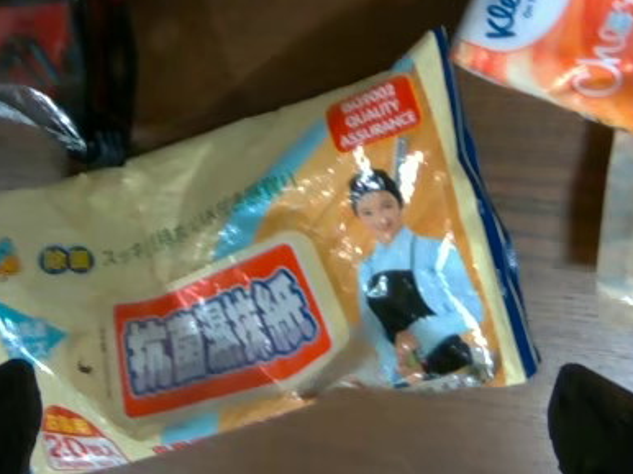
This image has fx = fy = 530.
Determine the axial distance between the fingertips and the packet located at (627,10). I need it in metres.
approximately 0.083 m
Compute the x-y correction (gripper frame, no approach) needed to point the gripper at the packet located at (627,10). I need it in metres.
0.093 m right and 0.057 m up
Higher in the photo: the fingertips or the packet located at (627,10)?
the packet located at (627,10)
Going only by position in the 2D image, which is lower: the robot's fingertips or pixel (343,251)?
the robot's fingertips
